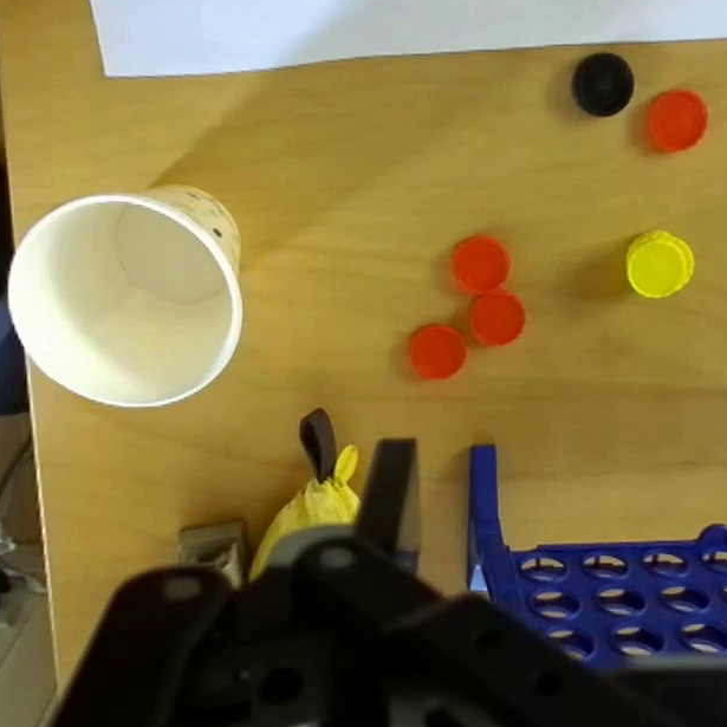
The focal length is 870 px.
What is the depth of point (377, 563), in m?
0.115
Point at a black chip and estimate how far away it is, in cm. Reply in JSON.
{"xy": [604, 86], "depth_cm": 44.2}
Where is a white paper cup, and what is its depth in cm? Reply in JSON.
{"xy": [128, 300], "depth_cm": 44.2}
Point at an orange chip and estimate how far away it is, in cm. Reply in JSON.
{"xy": [435, 352], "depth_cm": 48.6}
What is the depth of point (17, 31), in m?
0.411
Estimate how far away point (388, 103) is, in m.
0.438
